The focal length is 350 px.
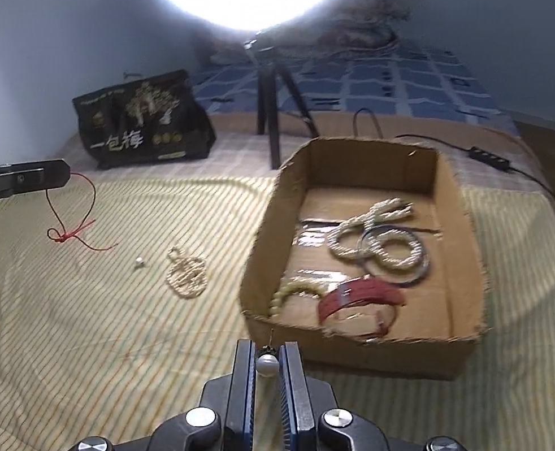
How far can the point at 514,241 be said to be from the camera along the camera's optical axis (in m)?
0.319

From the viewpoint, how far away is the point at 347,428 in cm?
6.7

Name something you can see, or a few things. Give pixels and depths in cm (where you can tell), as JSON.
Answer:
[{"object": "small white bead", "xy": [139, 263], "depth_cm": 35.9}, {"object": "red bangle", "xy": [363, 295]}, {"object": "cardboard box", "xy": [286, 199], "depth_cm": 35.5}, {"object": "pearl bracelet", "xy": [187, 275]}, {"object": "red cord", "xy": [74, 233]}, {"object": "small pearl earring", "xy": [266, 364]}]

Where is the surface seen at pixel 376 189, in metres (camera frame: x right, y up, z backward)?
(0.122, 0.045, -0.415)

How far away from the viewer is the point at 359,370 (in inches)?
9.47

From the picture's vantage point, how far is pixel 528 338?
234 mm

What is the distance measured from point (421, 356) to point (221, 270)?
0.685 ft

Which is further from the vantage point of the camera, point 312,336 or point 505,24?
point 505,24

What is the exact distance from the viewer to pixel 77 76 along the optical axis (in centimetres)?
71.5

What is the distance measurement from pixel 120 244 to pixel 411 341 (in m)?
0.347

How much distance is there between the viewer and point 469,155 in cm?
48.0

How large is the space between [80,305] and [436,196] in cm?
41.4

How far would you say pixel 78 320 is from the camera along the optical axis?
308 millimetres

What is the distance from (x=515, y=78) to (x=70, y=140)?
73.52 inches

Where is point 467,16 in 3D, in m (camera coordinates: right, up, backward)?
(0.885, 0.996, -1.232)

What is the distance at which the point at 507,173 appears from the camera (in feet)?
1.435

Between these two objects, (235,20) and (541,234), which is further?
(235,20)

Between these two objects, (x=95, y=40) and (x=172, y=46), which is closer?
(x=95, y=40)
